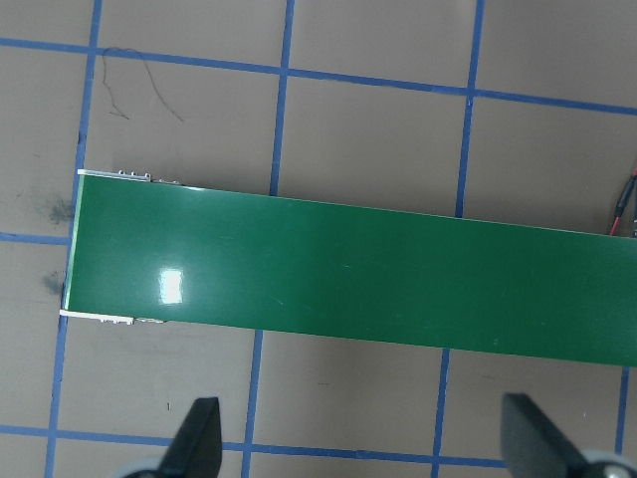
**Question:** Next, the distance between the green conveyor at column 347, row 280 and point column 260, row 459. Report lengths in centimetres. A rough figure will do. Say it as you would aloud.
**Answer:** Twenty-six centimetres.

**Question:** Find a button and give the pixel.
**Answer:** No button visible.

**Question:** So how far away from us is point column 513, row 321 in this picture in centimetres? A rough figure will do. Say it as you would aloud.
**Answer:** Fifty-three centimetres.

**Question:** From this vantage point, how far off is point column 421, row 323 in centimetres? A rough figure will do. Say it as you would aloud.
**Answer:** Fifty-two centimetres.

